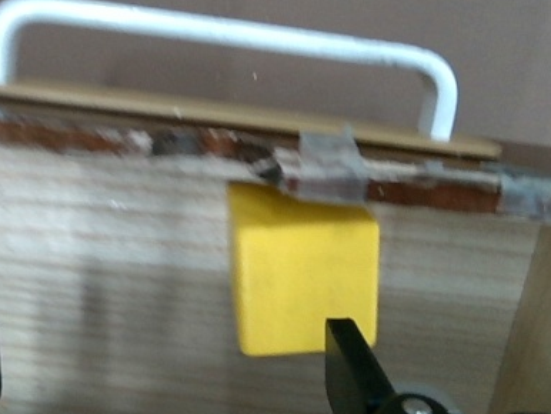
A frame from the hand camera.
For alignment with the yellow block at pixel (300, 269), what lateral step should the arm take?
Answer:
4 centimeters right.
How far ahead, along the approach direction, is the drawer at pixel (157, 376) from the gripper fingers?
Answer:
8 centimeters.
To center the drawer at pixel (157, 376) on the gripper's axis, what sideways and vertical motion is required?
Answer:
1 centimeter left, 6 centimeters down.
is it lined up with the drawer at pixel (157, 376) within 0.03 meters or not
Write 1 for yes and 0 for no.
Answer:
0
